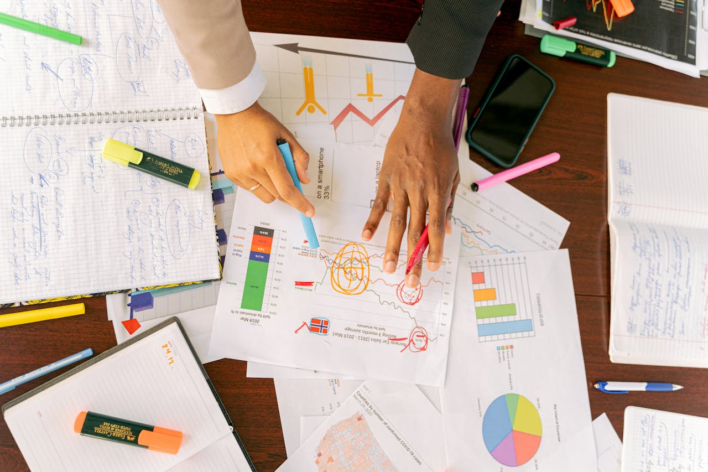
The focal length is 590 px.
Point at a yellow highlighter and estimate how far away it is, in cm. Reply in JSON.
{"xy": [151, 164], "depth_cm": 73.8}
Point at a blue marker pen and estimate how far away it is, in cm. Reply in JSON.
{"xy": [296, 182], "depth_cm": 75.6}
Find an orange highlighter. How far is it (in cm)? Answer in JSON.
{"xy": [128, 432], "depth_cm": 70.7}
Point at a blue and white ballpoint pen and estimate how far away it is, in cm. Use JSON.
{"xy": [636, 387], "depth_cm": 80.3}
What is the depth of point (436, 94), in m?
0.763
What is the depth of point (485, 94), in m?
0.810
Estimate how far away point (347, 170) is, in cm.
78.4
